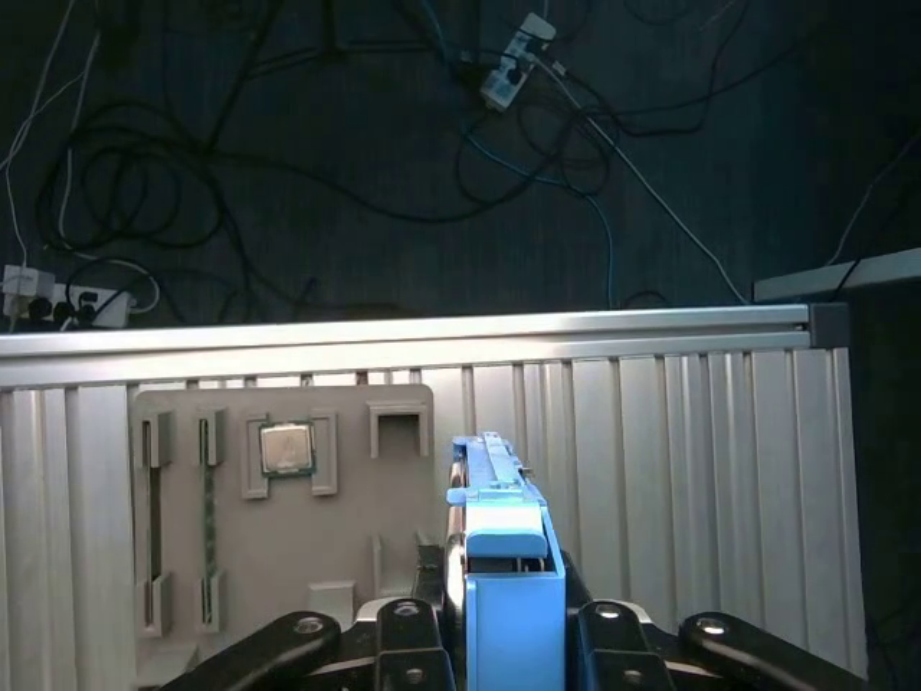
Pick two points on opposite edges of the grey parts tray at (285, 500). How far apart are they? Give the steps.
True size ≈ 20.5 cm
Edge pixels: (135, 538), (433, 530)
Apparent size = √((433 - 135)² + (538 - 530)²) = 298 px
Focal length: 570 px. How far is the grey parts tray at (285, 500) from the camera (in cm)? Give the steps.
Distance from the camera = focal length · true size / apparent size = 570 · 20.5 / 298 = 39.2 cm
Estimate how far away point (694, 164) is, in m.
1.393
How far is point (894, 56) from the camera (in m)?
1.485
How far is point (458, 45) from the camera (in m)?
1.295
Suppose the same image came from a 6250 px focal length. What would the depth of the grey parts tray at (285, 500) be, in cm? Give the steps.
Distance from the camera = focal length · true size / apparent size = 6250 · 20.5 / 298 = 429.9 cm
